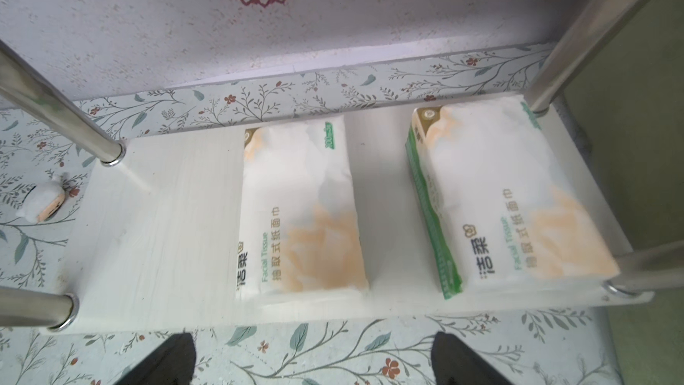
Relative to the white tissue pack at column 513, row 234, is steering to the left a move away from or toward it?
away from

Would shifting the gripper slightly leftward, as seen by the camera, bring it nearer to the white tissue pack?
no

